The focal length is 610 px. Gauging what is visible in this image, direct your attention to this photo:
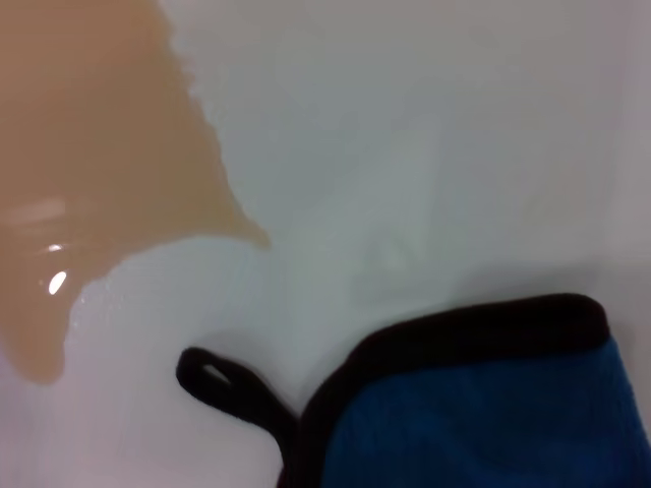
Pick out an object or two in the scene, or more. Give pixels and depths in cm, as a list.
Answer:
- puddle [93,151]: 18.7 cm

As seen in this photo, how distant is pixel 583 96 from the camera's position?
0.606ft

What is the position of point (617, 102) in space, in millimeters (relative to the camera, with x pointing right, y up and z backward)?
(85, 43, -184)

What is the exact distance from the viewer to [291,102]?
0.608 feet

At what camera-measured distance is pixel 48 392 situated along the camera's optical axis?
0.646ft

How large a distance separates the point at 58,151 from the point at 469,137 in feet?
0.407

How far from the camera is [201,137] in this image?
0.187m

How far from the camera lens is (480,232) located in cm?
19.2

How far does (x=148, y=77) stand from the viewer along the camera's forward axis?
184 mm

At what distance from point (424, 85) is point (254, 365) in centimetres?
10.2

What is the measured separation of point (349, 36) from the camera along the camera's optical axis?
182 mm

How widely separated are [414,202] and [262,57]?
0.207 ft

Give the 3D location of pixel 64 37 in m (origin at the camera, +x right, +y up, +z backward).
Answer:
(-0.078, 0.061, -0.182)

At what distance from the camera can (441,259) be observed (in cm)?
19.3

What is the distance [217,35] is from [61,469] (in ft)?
0.475
